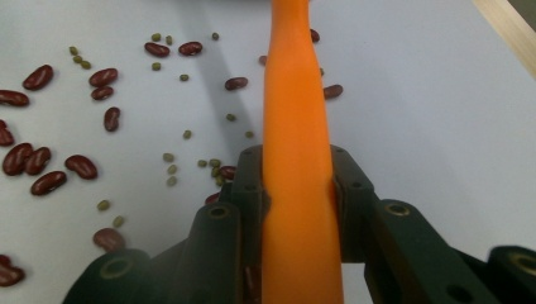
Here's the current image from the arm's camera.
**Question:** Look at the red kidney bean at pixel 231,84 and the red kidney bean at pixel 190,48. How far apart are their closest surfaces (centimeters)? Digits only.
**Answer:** 2.8

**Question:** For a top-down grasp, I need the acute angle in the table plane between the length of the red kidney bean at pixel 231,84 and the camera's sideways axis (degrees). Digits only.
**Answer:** 18

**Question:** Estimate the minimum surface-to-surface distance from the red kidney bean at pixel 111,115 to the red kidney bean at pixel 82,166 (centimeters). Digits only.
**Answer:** 1.8

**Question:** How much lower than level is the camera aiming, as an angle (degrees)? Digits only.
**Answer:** 63

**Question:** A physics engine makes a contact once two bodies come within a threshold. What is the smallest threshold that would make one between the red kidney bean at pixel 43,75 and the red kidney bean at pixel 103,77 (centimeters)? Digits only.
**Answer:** 2.0

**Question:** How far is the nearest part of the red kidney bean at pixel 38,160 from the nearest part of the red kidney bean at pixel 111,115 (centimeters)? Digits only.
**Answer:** 2.7

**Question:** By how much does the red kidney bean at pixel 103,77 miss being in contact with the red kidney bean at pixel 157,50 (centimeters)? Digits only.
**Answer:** 2.3

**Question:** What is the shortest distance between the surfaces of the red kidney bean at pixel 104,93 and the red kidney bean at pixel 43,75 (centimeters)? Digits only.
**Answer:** 2.4

